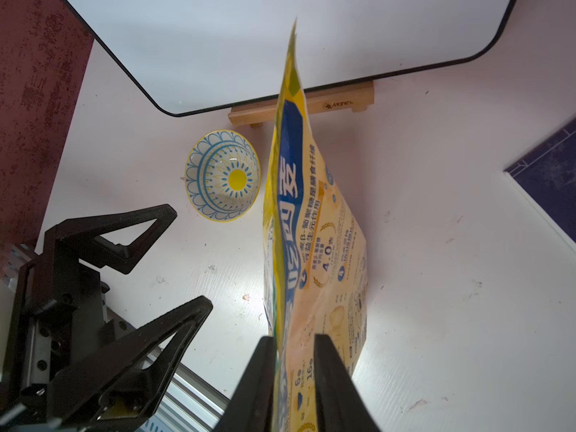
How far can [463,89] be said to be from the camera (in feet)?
0.987

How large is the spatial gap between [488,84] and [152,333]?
41.9 cm

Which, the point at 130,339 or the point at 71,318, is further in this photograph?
the point at 71,318

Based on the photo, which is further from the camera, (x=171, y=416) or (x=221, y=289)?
(x=171, y=416)

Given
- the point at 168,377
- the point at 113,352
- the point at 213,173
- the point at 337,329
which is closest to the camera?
the point at 113,352

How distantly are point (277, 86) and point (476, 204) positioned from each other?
287mm

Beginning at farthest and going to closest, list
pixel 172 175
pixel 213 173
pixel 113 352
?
pixel 172 175
pixel 213 173
pixel 113 352

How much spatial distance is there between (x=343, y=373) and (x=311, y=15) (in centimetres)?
27.8

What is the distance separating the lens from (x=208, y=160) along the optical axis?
1.225ft

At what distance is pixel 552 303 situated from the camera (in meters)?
0.280

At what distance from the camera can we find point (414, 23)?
0.232 m

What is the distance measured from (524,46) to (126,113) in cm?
61.4

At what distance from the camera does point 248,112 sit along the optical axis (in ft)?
1.056

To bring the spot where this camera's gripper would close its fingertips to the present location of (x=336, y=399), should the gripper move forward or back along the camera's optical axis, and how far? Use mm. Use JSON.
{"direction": "back", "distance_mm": 32}

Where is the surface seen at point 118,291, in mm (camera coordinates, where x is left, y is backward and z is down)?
(325, -473, 134)

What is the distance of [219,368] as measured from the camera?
412mm

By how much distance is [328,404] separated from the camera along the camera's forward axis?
65mm

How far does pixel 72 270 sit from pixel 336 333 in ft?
0.652

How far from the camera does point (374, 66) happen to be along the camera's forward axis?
0.894ft

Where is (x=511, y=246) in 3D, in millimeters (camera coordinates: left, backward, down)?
(-271, -291, 35)

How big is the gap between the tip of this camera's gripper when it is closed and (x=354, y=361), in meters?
0.176

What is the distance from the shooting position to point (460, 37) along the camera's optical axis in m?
0.239

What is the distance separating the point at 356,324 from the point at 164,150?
407mm

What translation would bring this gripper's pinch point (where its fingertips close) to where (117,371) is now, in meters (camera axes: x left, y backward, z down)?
(0.091, -0.033, 0.027)

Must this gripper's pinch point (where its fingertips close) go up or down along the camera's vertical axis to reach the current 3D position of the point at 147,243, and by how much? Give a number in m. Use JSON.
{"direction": "up", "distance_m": 0.026}

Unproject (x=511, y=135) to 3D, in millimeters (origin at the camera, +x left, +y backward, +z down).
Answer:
(-272, -288, -92)

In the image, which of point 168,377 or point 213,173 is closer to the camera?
point 168,377
